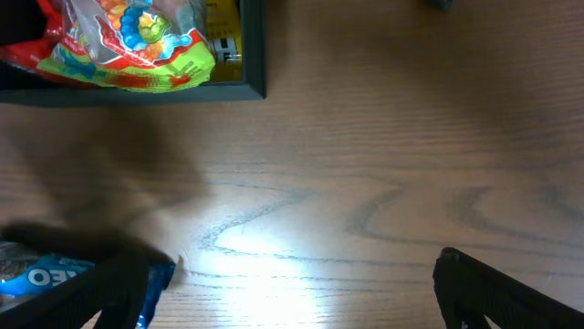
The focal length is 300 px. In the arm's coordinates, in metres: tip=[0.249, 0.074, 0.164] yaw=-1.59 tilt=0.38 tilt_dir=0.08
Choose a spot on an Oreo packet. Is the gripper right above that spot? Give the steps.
Oreo packet: at (35, 270)
Spot straight below the gripper: (297, 192)
Offset right in the image ≈ -0.223 m
Offset up in the image ≈ -0.066 m
Image right, in the arm's axes = (cos(yaw), sin(yaw)) = (cos(-1.59), sin(-1.59)) = (-0.019, -1.000)
Image up, in the arm's axes = (-sin(yaw), cos(yaw)) = (1.000, -0.019)
Move = offset right × image right + offset up × image up = -0.223 × (-0.019, -1.000) + (-0.066) × (1.000, -0.019) = (-0.062, 0.224) m
Goal = tip + move = (0.249, 0.074) + (-0.062, 0.224) = (0.187, 0.298) m
Distance to move = √((-0.062)² + 0.224²) = 0.232 m
Lined up (within 0.02 m)? 0.232 ≥ 0.02, so no
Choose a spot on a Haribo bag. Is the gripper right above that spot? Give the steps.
Haribo bag: at (130, 47)
Spot straight below the gripper: (297, 192)
Offset right in the image ≈ -0.095 m
Offset up in the image ≈ 0.097 m
Image right, in the arm's axes = (cos(yaw), sin(yaw)) = (cos(-1.59), sin(-1.59)) = (-0.019, -1.000)
Image up, in the arm's axes = (-sin(yaw), cos(yaw)) = (1.000, -0.019)
Move = offset right × image right + offset up × image up = -0.095 × (-0.019, -1.000) + 0.097 × (1.000, -0.019) = (0.099, 0.093) m
Goal = tip + move = (0.249, 0.074) + (0.099, 0.093) = (0.348, 0.167) m
Distance to move = √(0.099² + 0.093²) = 0.136 m
Lined up (within 0.02 m)? 0.136 ≥ 0.02, so no
